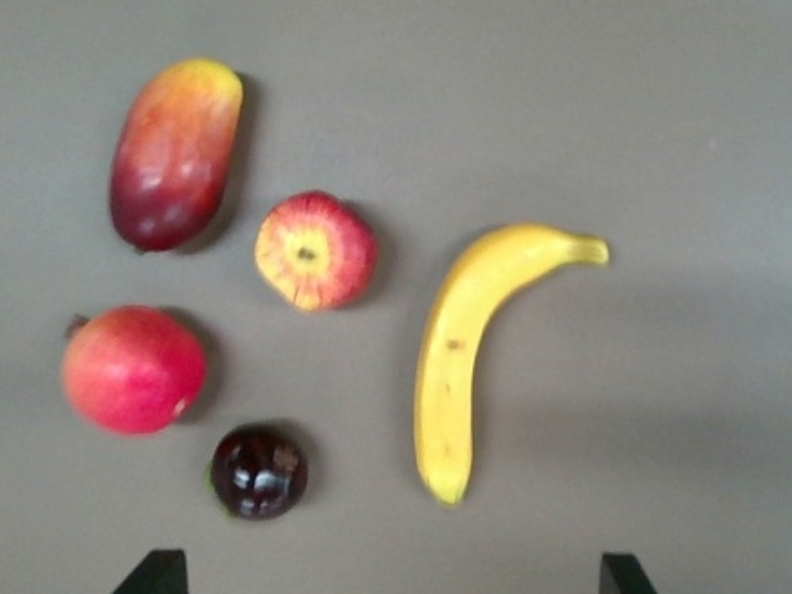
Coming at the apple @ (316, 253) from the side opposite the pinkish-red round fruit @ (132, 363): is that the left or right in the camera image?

Right

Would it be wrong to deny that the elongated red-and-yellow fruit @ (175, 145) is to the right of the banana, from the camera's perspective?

No

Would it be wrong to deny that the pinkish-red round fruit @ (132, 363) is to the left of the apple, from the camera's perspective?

Yes

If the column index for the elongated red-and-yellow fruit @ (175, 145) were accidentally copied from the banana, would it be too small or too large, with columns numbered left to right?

Too large

